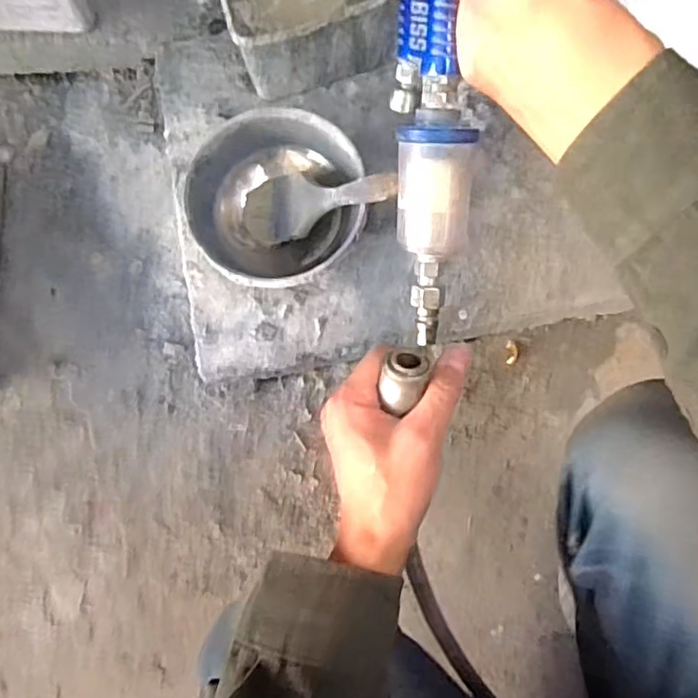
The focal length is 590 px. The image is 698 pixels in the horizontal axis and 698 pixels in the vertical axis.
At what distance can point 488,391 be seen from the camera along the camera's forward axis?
663 mm

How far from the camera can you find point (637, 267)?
24.9 cm

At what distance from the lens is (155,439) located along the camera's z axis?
0.67m

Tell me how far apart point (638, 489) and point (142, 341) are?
21.65 inches

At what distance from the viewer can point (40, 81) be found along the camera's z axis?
0.71m

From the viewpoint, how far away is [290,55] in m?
0.57

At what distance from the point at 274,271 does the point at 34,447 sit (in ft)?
1.12

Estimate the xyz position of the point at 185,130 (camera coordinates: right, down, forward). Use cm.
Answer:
(-17.9, -23.9, 64.3)

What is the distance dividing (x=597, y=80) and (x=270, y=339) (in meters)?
0.44

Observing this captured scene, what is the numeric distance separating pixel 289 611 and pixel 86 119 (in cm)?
64.9

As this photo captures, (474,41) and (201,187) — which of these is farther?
(201,187)

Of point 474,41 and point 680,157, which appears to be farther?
point 474,41

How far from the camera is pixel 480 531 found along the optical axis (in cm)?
64.7

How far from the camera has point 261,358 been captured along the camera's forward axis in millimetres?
611

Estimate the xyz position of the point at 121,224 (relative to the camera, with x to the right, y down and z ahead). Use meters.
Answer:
(-0.270, -0.148, 0.699)

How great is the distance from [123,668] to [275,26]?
2.202ft

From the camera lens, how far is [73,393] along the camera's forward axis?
2.190 ft

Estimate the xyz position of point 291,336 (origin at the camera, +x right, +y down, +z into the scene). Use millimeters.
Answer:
(-60, -13, 610)

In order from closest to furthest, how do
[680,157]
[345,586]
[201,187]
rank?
1. [680,157]
2. [345,586]
3. [201,187]

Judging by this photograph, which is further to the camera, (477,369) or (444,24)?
(477,369)

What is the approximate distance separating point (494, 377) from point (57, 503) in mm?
504

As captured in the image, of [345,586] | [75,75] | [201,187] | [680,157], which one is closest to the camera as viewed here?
[680,157]

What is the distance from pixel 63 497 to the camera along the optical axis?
647 millimetres
